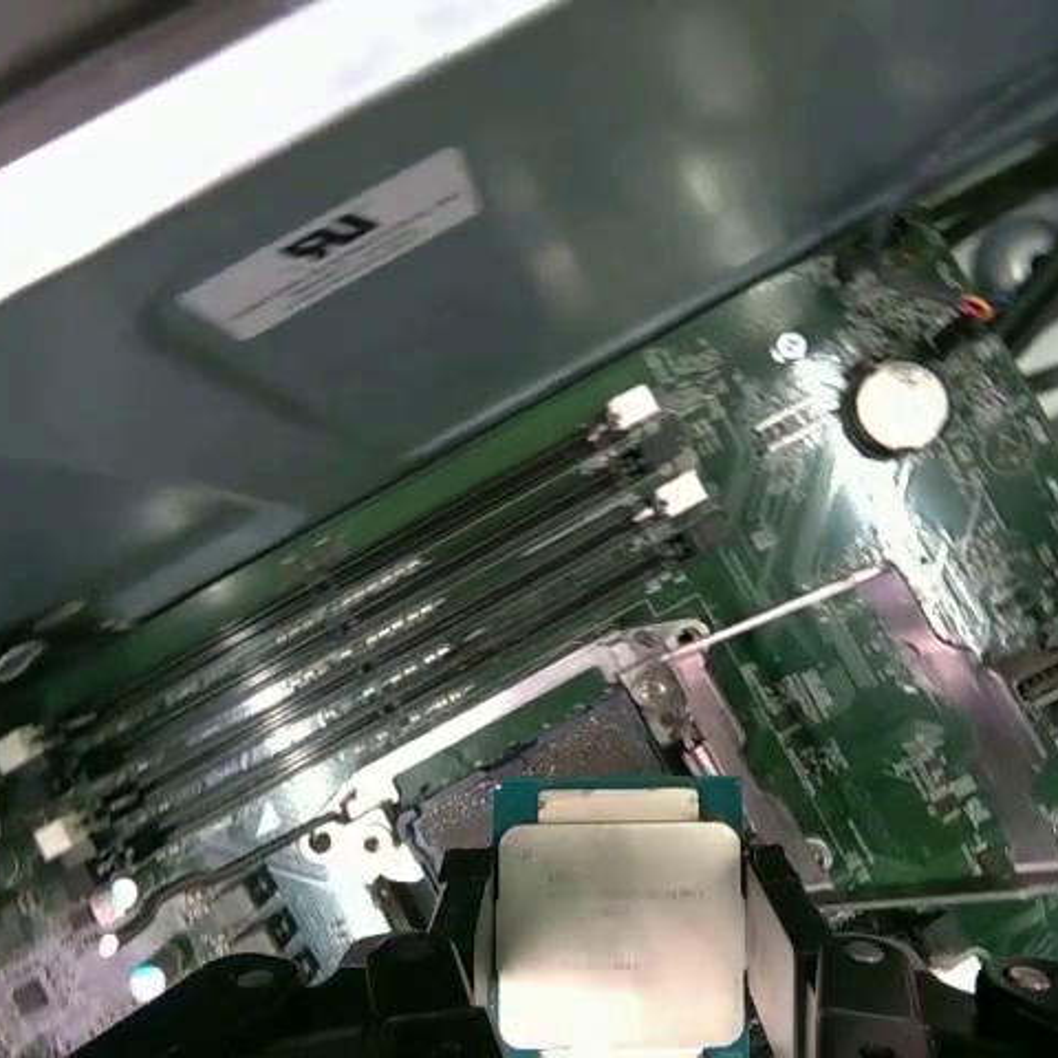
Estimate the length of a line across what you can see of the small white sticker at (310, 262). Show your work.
True size ≈ 3.0 cm
Endpoints: (208, 319), (469, 175)
Size in the image = sqrt((469 - 208)^2 + (319 - 175)^2) = 298 px
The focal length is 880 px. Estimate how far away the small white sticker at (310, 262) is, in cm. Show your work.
Depth = focal length * true size / size in the image = 880 * 3.0 / 298 = 8.9 cm
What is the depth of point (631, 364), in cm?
19.9
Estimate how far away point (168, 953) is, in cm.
19.3
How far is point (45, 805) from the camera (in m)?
0.179
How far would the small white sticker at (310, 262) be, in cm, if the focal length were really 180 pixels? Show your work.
Depth = focal length * true size / size in the image = 180 * 3.0 / 298 = 1.8 cm
